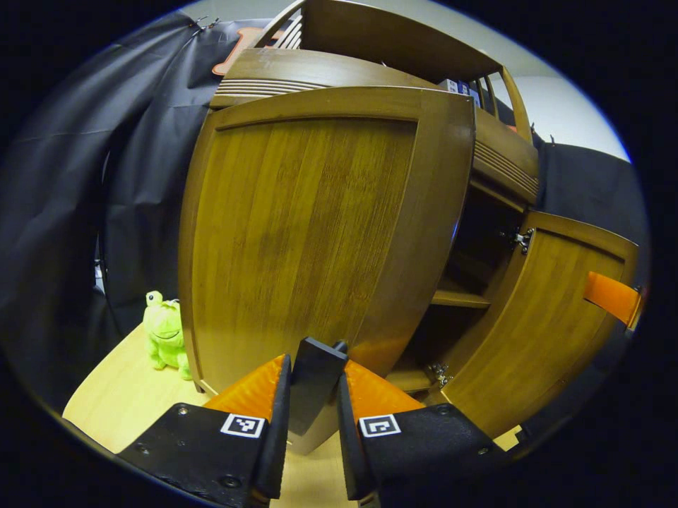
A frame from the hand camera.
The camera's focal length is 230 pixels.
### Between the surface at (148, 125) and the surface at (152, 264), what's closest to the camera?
the surface at (148, 125)

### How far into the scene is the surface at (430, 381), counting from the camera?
approx. 421 mm

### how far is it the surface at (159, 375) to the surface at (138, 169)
approx. 568 mm

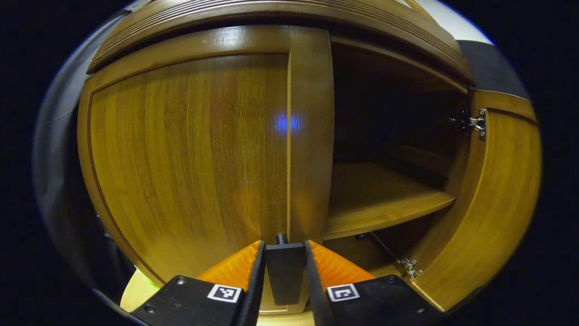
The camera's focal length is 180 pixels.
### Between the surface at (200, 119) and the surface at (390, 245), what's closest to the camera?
the surface at (200, 119)

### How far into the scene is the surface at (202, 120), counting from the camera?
approx. 106 mm

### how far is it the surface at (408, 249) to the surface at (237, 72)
approx. 461 mm

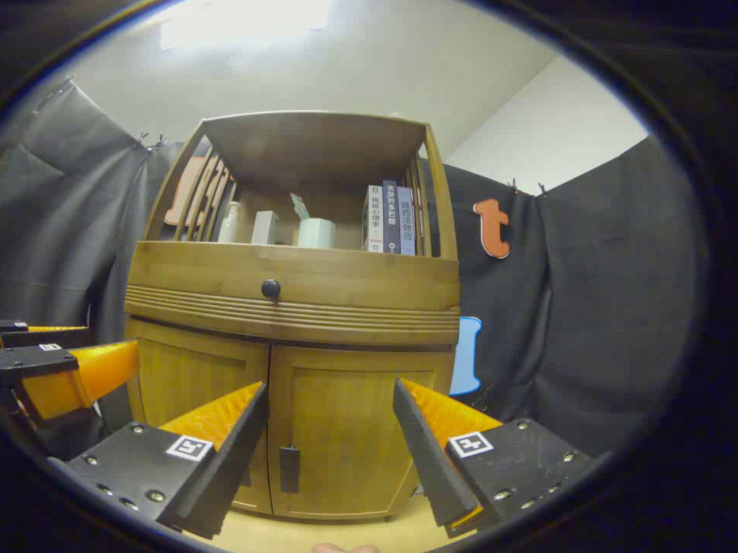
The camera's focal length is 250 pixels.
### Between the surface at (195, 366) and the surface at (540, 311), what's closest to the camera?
the surface at (195, 366)

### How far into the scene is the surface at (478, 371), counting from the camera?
approx. 897 mm

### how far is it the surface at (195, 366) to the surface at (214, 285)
approx. 129 mm

